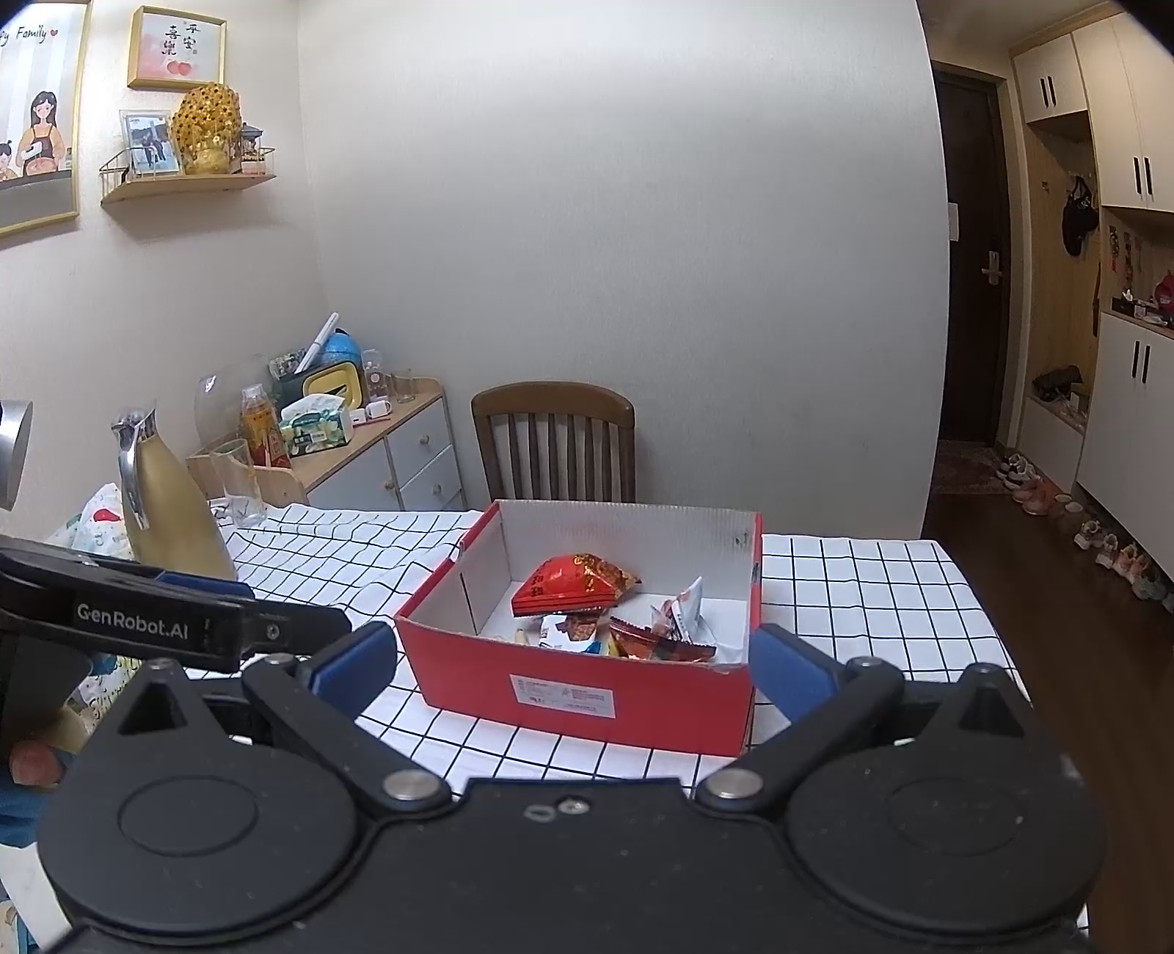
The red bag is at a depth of 19.7 in.
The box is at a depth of 14.5 in.
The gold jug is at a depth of 21.3 in.
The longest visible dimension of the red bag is 4.8 in.
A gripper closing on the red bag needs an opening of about 2.2 in.
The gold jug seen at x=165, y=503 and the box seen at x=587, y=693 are 22.2 in apart.
